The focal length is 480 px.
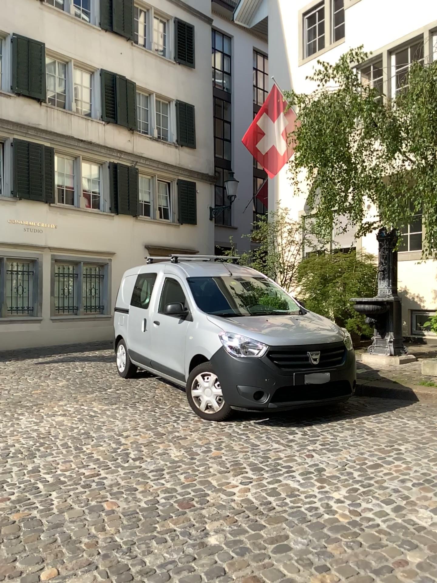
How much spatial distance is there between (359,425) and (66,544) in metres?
2.87

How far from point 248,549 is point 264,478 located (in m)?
0.90

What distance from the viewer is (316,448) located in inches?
156

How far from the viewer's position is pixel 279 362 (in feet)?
16.0

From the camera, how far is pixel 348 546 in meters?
2.50

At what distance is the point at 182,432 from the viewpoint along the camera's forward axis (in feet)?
14.7

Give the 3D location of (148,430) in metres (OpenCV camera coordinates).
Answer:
(-0.67, 1.32, 4.55)

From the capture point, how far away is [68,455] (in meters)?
3.86

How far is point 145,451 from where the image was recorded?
4.00 meters

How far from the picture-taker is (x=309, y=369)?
196 inches

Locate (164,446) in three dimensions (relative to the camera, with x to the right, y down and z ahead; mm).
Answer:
(-472, 1329, 4113)

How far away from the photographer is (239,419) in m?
4.91

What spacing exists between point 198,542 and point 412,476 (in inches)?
64.0

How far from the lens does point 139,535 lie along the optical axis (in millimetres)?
2688

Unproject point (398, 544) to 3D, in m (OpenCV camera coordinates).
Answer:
(0.92, 1.31, 2.50)
